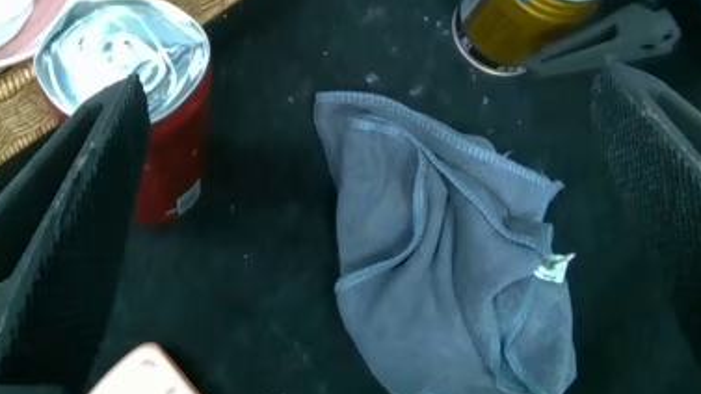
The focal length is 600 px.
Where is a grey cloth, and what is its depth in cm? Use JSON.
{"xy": [454, 305], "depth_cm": 30.4}
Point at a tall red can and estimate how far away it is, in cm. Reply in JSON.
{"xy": [123, 34], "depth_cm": 20.7}
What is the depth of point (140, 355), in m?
0.279
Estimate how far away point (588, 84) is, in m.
0.413
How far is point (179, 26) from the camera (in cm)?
21.2
